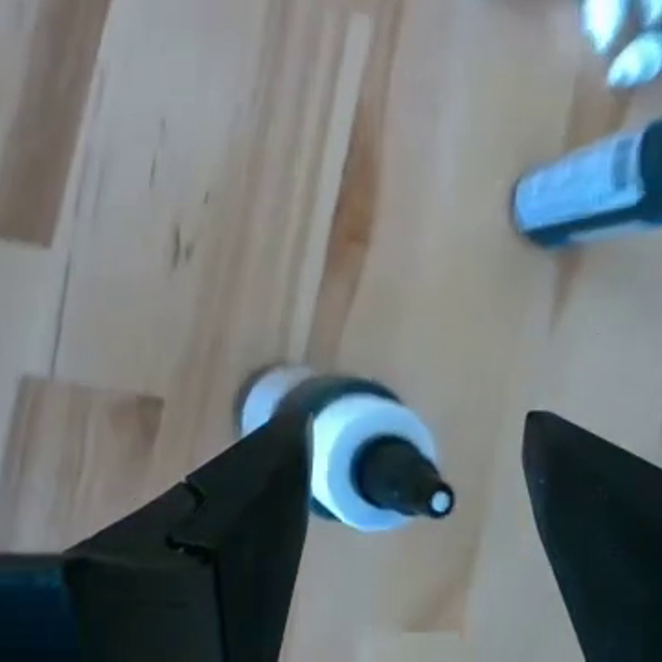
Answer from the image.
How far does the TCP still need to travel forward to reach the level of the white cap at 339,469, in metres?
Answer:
Approx. 0.01 m
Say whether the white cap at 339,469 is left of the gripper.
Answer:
Yes
